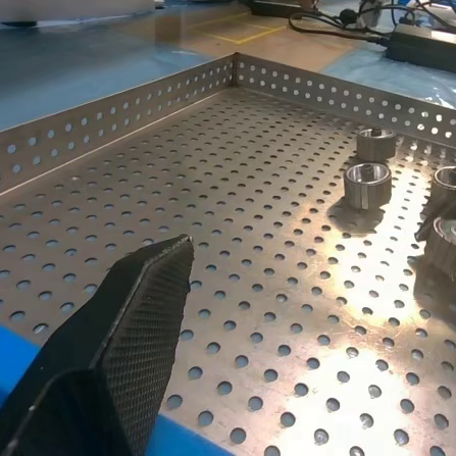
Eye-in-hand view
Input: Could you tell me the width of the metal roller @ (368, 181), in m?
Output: Roughly 0.034 m.
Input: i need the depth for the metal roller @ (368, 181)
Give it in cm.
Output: Roughly 31.4 cm.
